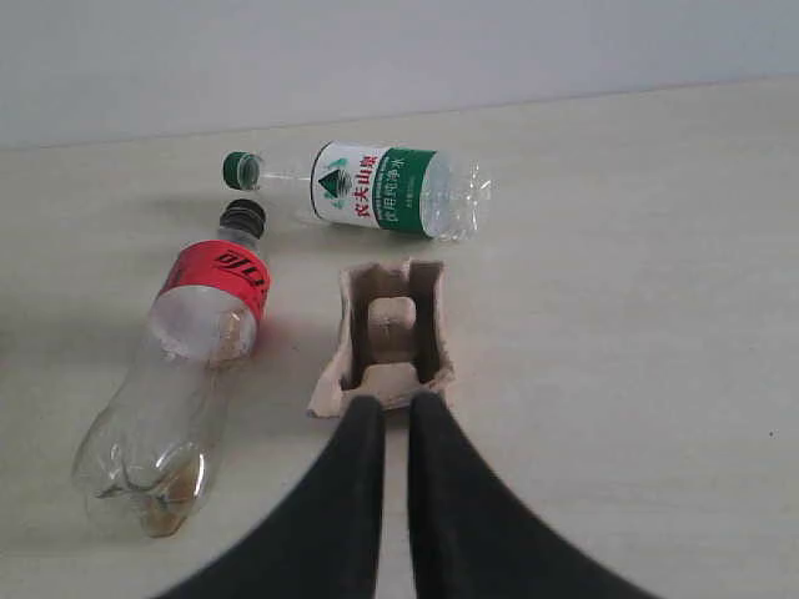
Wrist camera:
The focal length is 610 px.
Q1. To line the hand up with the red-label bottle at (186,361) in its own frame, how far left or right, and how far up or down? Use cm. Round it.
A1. left 12 centimetres / down 10 centimetres

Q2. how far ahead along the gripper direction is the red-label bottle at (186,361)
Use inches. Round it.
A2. approx. 8 inches

